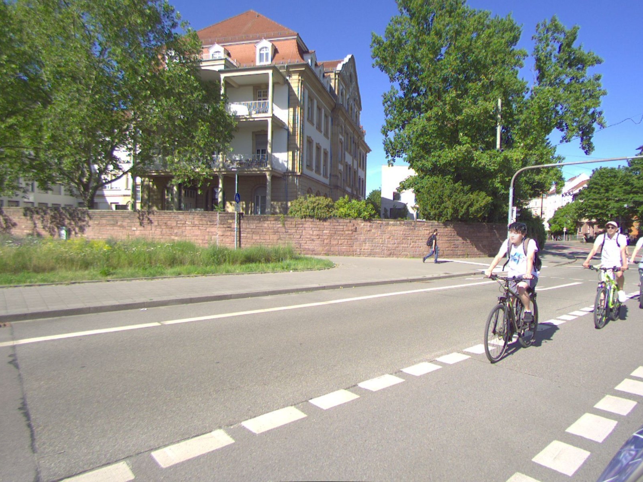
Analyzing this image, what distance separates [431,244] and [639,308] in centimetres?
1296

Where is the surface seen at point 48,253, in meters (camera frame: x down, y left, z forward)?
(0.35, 7.81, 11.50)

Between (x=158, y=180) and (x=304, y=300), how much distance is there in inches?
1346

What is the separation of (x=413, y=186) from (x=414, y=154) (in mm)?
2261

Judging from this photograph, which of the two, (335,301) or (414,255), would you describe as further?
(414,255)

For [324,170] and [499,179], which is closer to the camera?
[499,179]

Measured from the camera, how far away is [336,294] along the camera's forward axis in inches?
411

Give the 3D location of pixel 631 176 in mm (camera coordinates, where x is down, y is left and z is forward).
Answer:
(-10466, -52552, 66919)

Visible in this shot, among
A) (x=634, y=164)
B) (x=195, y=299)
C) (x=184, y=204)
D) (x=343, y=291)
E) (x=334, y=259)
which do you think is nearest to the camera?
(x=195, y=299)

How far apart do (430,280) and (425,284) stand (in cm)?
147

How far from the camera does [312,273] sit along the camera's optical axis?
1389 cm

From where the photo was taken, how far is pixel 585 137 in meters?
23.7

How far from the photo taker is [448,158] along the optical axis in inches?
971

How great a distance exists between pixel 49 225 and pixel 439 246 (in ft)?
83.9

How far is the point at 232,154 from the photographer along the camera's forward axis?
37020mm

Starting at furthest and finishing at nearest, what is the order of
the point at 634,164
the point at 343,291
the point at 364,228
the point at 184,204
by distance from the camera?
the point at 634,164 → the point at 184,204 → the point at 364,228 → the point at 343,291

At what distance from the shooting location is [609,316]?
736cm

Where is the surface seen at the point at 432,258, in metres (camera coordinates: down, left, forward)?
(1.00, -6.64, 23.71)

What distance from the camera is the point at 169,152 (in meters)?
26.2

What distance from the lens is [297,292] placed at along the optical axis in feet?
35.0

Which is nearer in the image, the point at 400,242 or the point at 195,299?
the point at 195,299

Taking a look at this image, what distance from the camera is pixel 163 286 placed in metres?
10.1

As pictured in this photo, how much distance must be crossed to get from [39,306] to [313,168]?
32969mm
